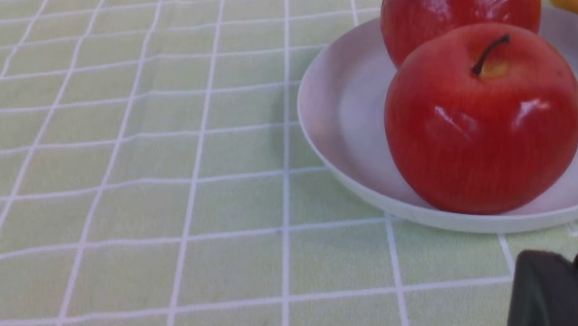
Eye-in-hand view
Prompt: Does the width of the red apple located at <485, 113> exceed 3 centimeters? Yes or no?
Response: yes

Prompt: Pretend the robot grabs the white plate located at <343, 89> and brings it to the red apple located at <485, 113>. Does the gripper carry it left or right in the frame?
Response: right

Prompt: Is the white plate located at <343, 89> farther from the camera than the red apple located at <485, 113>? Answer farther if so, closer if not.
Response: farther

